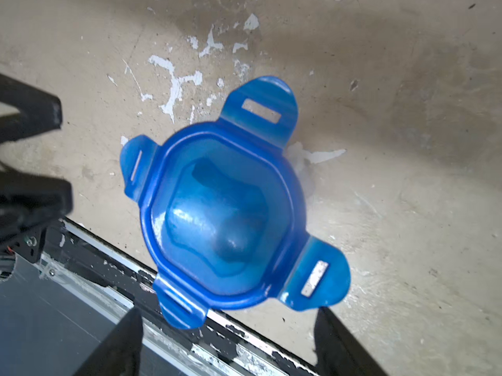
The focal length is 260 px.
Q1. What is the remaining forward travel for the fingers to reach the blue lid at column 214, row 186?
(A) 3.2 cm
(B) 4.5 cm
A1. B

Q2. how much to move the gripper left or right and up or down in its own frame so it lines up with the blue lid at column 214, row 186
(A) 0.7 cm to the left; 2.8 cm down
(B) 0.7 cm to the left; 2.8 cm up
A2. B

